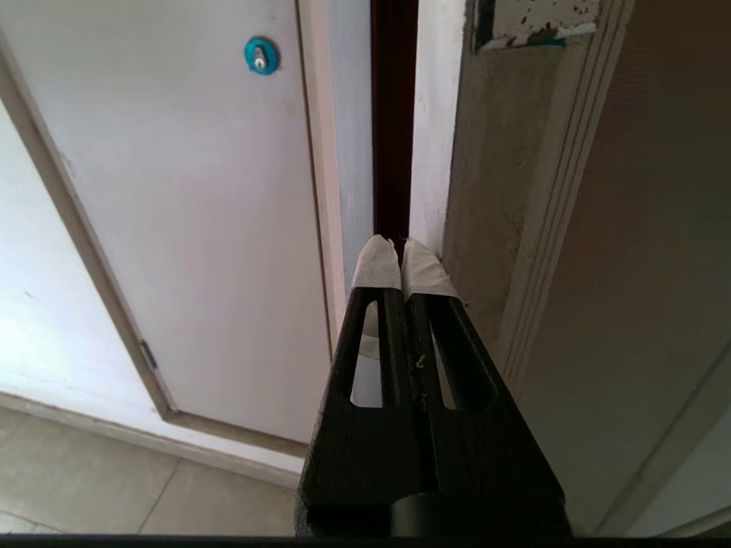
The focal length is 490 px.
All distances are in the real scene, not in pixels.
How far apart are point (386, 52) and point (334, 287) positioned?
0.52 metres

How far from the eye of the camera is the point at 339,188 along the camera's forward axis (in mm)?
508

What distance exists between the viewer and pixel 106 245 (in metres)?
1.03

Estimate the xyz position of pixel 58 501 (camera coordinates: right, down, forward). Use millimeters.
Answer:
(-921, 681, 1450)

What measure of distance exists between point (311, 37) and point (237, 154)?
23.8 centimetres

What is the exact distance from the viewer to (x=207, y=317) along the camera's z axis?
1.10 meters

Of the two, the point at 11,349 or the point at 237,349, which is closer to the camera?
the point at 237,349

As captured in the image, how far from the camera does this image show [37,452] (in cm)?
157.4

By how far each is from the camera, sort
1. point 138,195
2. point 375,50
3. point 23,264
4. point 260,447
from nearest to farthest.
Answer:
1. point 375,50
2. point 138,195
3. point 23,264
4. point 260,447

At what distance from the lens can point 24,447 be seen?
5.203 ft

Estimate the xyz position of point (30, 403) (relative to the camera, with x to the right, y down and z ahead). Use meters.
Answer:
(-1.135, 0.437, 1.637)

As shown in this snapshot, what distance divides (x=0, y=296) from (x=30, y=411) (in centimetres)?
62.0

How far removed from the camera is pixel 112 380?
137.3 cm

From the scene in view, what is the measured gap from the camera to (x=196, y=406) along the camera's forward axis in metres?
1.39

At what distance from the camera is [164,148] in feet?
2.71

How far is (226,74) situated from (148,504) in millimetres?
1286

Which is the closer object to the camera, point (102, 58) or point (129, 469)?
point (102, 58)

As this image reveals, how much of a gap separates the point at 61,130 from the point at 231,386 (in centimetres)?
70.1

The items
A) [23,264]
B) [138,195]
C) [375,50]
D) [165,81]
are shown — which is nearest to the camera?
[375,50]

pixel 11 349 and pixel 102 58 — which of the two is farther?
pixel 11 349

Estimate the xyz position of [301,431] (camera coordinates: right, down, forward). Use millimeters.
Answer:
(-172, 419, 1312)

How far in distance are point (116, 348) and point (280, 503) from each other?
0.64 meters

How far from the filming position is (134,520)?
139.8cm
